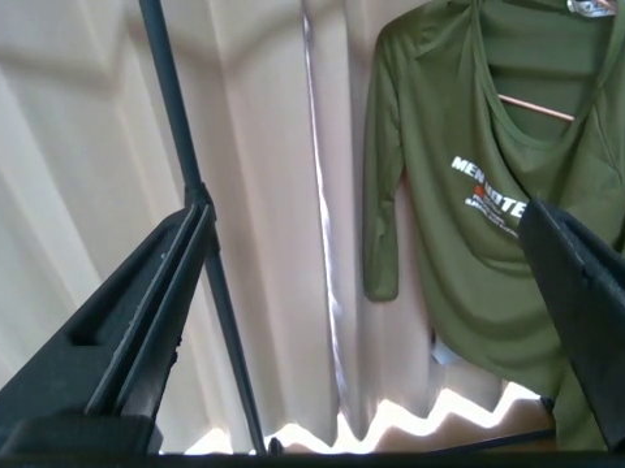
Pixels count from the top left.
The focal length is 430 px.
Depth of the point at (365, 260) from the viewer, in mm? roughly 833 mm
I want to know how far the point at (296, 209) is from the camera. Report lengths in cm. roughly 75.6 cm
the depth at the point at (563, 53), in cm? roughly 46.6 cm
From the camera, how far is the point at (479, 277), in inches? roughly 26.4 in
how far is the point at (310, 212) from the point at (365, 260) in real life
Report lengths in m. roughly 0.164 m
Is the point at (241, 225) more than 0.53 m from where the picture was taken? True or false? true
